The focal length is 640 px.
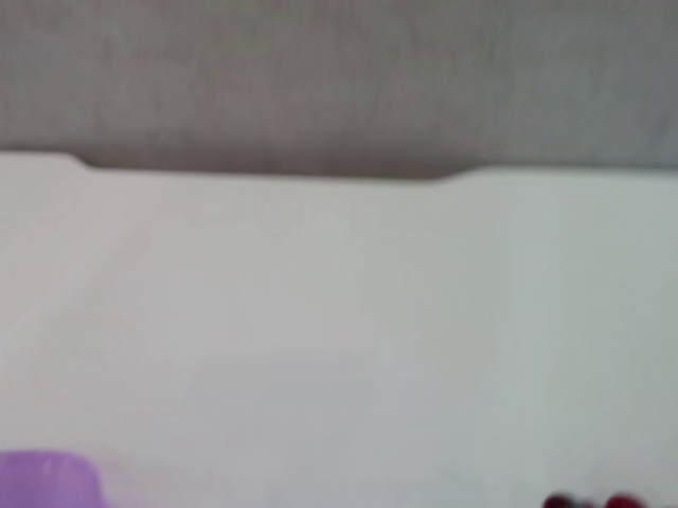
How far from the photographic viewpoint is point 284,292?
48.1 cm

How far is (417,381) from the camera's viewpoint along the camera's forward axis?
1.317ft

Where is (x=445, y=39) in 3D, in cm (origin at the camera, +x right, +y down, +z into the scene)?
(7.0, -15.2, 45.5)

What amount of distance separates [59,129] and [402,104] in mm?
343

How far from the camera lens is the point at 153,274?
1.685ft

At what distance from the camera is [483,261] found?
0.483m

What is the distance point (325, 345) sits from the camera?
0.435m

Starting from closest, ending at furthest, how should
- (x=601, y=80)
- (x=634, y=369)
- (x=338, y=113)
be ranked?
(x=634, y=369) → (x=601, y=80) → (x=338, y=113)

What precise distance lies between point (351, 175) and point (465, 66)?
149mm

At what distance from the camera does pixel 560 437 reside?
1.179ft

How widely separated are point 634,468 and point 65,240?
1.536 ft

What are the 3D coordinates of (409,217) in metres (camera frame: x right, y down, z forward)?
(0.053, -0.032, 0.531)

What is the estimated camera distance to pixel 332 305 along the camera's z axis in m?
0.466

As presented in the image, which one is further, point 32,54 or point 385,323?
point 32,54

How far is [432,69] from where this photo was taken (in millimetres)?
473

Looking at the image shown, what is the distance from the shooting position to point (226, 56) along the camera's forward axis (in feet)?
1.683

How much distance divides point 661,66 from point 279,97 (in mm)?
282

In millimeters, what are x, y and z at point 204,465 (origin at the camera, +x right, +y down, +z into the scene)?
(-81, 120, 370)

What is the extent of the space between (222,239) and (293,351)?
14.8 cm

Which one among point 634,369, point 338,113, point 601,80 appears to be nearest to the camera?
point 634,369

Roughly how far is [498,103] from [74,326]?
13.95 inches

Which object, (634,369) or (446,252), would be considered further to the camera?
(446,252)
